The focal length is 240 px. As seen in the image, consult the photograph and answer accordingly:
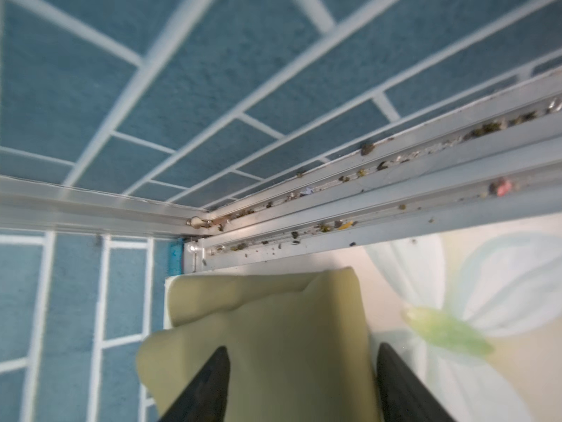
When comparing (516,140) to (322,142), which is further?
(322,142)

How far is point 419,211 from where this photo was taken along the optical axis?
123mm

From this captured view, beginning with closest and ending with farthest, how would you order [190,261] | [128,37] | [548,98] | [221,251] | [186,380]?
[128,37]
[548,98]
[186,380]
[221,251]
[190,261]

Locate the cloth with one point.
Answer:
(278, 321)

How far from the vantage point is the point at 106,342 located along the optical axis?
0.243 metres

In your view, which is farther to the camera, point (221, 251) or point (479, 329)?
point (221, 251)

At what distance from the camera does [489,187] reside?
0.349ft

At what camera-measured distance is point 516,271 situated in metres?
0.080

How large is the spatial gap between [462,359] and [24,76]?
209 mm

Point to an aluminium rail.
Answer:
(431,175)

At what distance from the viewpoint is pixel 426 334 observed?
0.314ft

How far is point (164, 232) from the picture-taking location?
28.2cm

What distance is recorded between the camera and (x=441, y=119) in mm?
149

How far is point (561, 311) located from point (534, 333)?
0.011 metres

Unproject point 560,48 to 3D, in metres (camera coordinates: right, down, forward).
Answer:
(0.130, -0.071, 0.103)

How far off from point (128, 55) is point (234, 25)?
0.147ft

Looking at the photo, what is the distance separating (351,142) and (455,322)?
126 millimetres

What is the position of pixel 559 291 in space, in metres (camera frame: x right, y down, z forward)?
(0.095, 0.025, 0.072)

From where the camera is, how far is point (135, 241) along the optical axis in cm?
28.2
